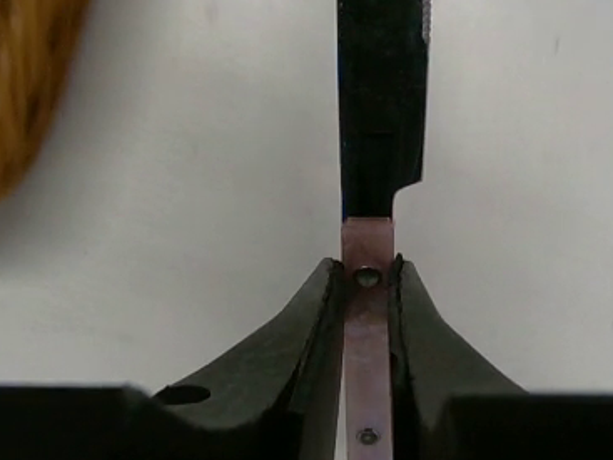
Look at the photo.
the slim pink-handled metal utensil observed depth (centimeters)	13.9
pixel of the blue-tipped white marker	not in the image
